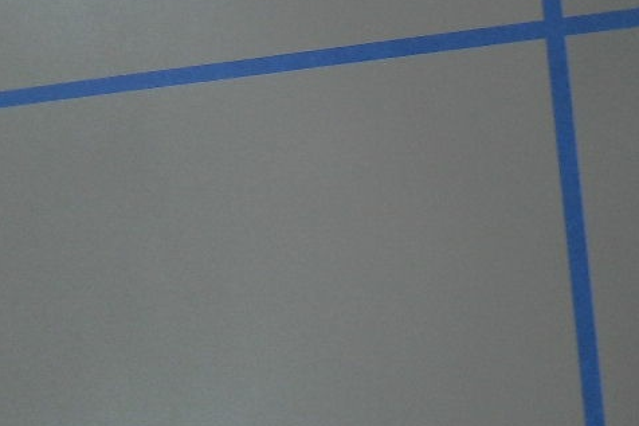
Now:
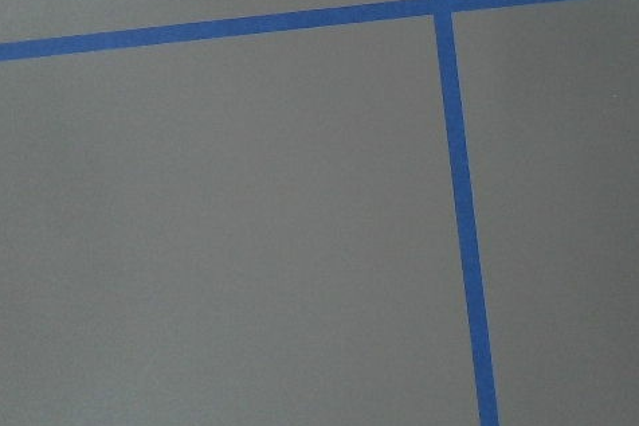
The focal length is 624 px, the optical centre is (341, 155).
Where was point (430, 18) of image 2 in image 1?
[542, 41]
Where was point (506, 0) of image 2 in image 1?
[625, 21]
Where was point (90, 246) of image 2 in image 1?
[202, 271]
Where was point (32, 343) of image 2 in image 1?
[148, 364]
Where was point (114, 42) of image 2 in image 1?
[224, 72]
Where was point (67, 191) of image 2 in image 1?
[181, 217]
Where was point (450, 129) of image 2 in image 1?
[564, 157]
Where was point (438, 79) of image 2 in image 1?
[551, 105]
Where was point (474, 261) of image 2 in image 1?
[591, 295]
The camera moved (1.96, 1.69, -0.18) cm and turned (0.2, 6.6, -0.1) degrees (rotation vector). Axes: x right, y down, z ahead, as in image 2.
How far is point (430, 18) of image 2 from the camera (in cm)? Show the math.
In image 1: (542, 41)
Lens distortion: small
With the camera's turn undone = (542, 41) rotated by (-0.2, -6.6, 0.1) degrees = (465, 47)
Shift in x = 465 - 430 = 35 px
Pixels from centre = 465 - 341 = 124 px
Depth = (focal length · move right - pixels from centre · move ahead) / shift = (624 · 1.96 - 124 · (-0.18)) / 35 = (1223.04 - (-22.32)) / 35 = 1245.36 / 35 = 35.6 cm
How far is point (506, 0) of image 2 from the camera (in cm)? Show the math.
In image 1: (625, 21)
Lens distortion: small
With the camera's turn undone = (625, 21) rotated by (-0.2, -6.6, 0.1) degrees = (542, 29)
Shift in x = 542 - 506 = 36 px
Pixels from centre = 542 - 341 = 201 px
Depth = (focal length · move right - pixels from centre · move ahead) / shift = (624 · 1.96 - 201 · (-0.18)) / 36 = (1223.04 - (-36.18)) / 36 = 1259.22 / 36 = 35.0 cm
